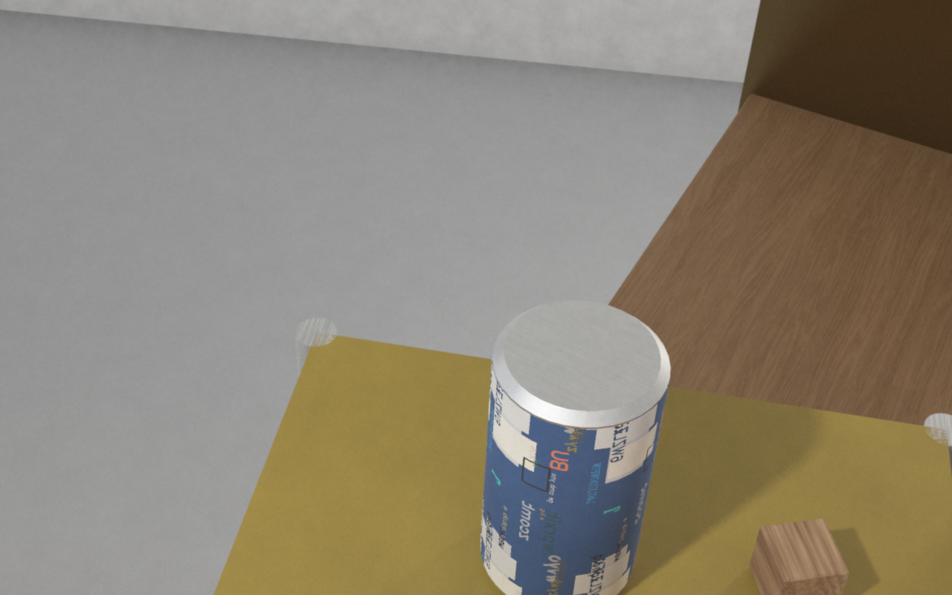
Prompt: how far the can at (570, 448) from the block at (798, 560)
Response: 128 millimetres.

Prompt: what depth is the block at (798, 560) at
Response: 544 millimetres.

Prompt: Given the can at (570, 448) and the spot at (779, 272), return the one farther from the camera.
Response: The spot at (779, 272).

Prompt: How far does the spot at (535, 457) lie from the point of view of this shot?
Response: 489 millimetres.

